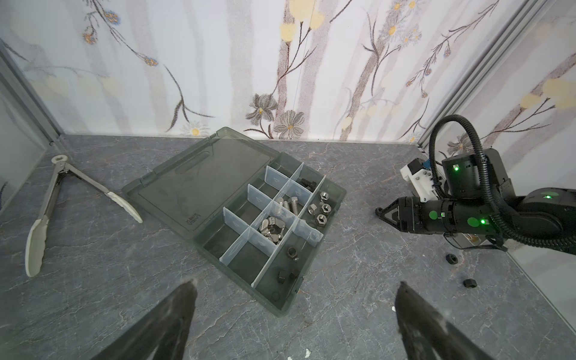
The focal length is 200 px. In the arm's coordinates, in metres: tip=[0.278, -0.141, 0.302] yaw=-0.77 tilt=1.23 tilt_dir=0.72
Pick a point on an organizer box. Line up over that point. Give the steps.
Organizer box: at (199, 187)
Going straight down, the gripper lands at: (246, 352)
Error right in the image ≈ -0.149 m
Error up in the image ≈ 0.276 m
Image right, in the arm's axes = (cos(yaw), sin(yaw)) = (cos(-0.77), sin(-0.77)) = (0.718, -0.696)
Image up, in the arm's axes = (-sin(yaw), cos(yaw)) = (0.696, 0.718)
Move = error right * image right + error up * image up = -0.149 * (0.718, -0.696) + 0.276 * (0.696, 0.718) = (0.085, 0.302) m
New position = tip + move = (0.278, -0.141) + (0.085, 0.302) = (0.363, 0.161) m
Distance to move = sqrt(0.085^2 + 0.302^2) = 0.314 m
Already lined up (within 0.02 m)? 0.314 >= 0.02, so no
